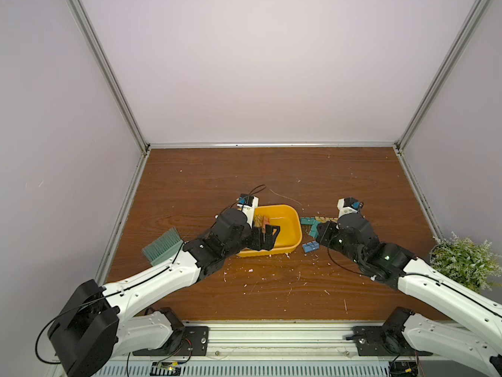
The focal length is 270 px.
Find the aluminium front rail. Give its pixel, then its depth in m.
(280, 340), 0.759 m
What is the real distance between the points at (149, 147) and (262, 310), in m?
0.874
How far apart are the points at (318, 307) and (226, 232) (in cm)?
41.9
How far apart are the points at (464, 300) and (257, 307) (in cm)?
53.2
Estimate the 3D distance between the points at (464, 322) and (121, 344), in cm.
60.3
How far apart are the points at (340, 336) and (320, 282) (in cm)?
15.1
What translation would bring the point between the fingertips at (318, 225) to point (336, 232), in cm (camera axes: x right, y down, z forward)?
2.2, -0.4, -10.5
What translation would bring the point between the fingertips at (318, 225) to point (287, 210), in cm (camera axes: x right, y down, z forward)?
-8.0, -2.6, 12.8
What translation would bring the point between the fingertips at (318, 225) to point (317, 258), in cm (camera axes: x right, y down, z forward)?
1.7, 12.6, 9.0
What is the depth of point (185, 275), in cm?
54.0
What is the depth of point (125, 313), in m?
0.437
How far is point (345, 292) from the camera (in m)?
0.833
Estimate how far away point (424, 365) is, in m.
0.710
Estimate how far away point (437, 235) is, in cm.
99.5
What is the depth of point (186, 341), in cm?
74.4
